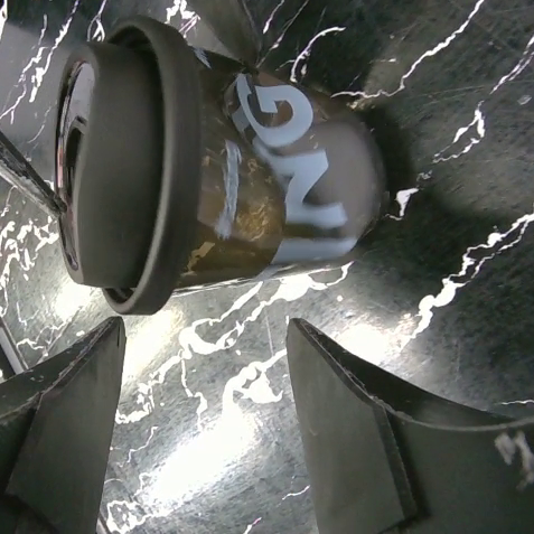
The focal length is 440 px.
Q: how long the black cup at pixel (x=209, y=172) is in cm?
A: I'd guess 10.7 centimetres.
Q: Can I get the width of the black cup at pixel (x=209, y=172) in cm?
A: About 7.3 centimetres.
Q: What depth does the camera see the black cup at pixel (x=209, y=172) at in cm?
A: The black cup at pixel (x=209, y=172) sits about 11.4 centimetres away.
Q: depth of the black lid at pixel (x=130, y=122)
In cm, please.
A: Roughly 10.7 centimetres.
